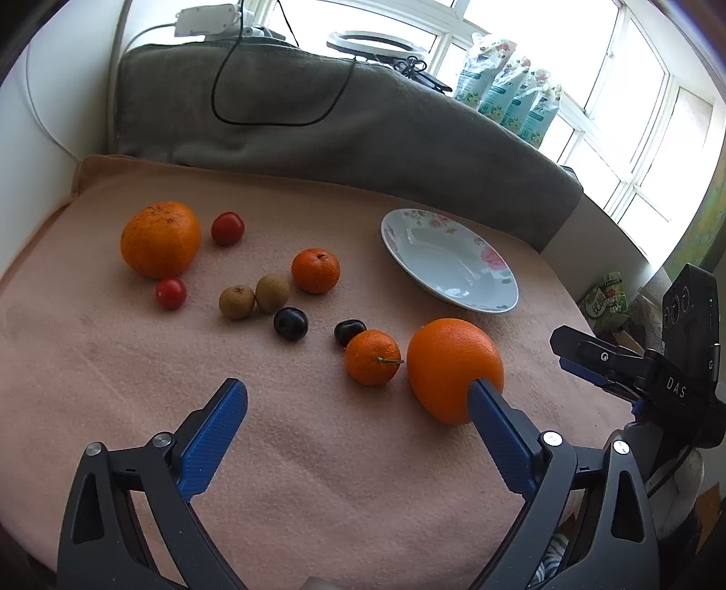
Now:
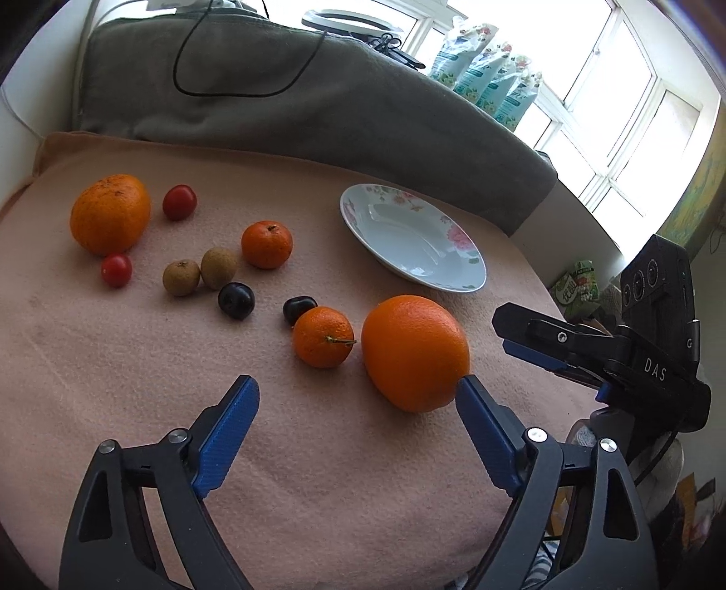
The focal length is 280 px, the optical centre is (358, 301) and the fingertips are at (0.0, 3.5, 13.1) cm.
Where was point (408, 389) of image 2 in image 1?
[449, 404]
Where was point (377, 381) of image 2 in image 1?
[421, 397]
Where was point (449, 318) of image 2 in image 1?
[486, 339]
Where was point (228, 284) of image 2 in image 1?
[282, 309]
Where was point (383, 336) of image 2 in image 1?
[426, 357]
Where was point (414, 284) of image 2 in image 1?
[452, 306]
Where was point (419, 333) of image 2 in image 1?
[460, 354]
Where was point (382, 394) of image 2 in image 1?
[425, 408]
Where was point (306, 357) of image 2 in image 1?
[358, 376]
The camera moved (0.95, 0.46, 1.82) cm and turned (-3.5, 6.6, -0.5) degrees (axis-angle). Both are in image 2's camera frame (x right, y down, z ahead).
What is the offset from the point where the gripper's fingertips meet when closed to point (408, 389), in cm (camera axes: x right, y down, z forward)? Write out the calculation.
In image 1: (449, 404)
Lens distortion: small
With the camera's turn undone = (449, 404) rotated by (3.5, -6.6, 0.5) degrees = (412, 383)
Parallax in y = 383 - 389 = -6 px, too small to triangulate
Estimated depth ≈ 14.8 cm
Right of the camera ≈ 2.8 cm
Down from the camera ≈ 4.9 cm
From the fingertips = (right, down, depth) - fingertips = (2.8, 4.9, 14.8) - (0.0, 3.5, 13.1) = (2.8, 1.4, 1.7) cm
Would closing now pinch that exact spot? maybe
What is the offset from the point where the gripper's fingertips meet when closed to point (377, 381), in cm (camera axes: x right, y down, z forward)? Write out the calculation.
In image 1: (421, 397)
Lens distortion: small
With the camera's turn undone = (421, 397) rotated by (3.5, -6.6, 0.5) degrees = (386, 377)
Parallax in x = 386 - 377 = 9 px, too small to triangulate
Estimated depth ≈ 16.4 cm
Right of the camera = (x - centre x) * depth / focal length = (377 - 358) * 16.4 / 280 = 1.1 cm
Down from the camera = (y - centre y) * depth / focal length = (381 - 301) * 16.4 / 280 = 4.7 cm
From the fingertips = (right, down, depth) - fingertips = (1.1, 4.7, 16.4) - (0.0, 3.5, 13.1) = (1.1, 1.2, 3.3) cm
Would closing now pinch that exact spot? no
